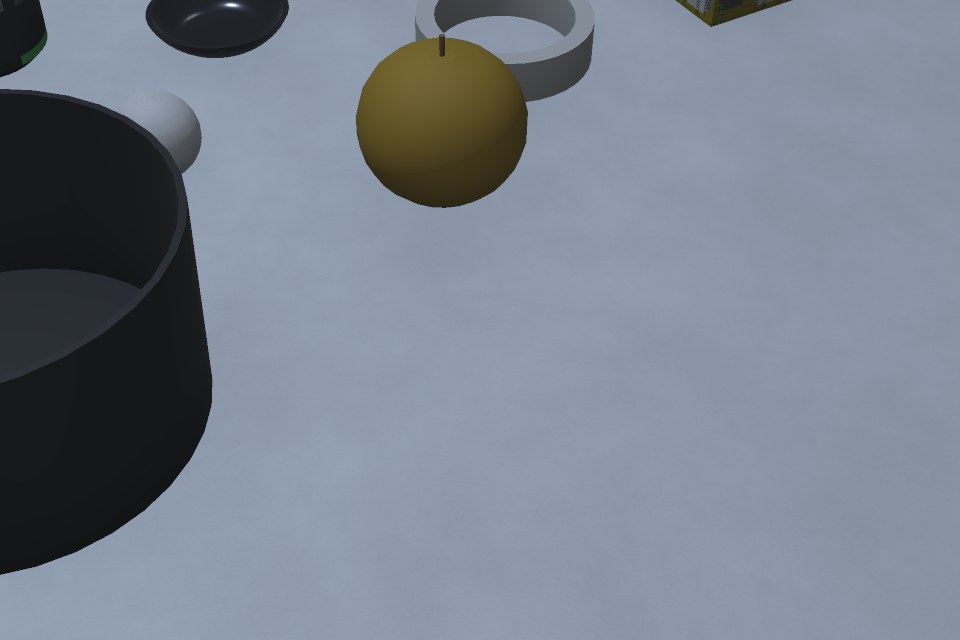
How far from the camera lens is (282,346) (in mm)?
558

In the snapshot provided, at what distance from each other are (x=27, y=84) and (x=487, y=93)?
26.7 centimetres

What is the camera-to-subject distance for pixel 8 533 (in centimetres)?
45.9

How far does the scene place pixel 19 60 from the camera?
692 millimetres

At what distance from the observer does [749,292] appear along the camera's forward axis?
58.7 centimetres

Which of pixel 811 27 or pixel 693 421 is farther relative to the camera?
pixel 811 27

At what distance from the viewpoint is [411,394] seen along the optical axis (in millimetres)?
539

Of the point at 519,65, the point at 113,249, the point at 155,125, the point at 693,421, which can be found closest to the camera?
the point at 693,421

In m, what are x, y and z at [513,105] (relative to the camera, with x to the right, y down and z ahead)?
(0.015, -0.096, 0.591)

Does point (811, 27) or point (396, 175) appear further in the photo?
point (811, 27)

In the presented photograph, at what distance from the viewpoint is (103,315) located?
564mm

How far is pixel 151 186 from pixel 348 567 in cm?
17.0

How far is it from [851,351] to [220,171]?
0.308 metres

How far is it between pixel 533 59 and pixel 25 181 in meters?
0.261

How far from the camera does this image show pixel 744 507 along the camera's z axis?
1.642 feet

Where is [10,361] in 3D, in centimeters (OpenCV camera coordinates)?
(-19.3, 1.7, 54.3)

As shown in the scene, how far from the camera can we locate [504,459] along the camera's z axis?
1.691ft
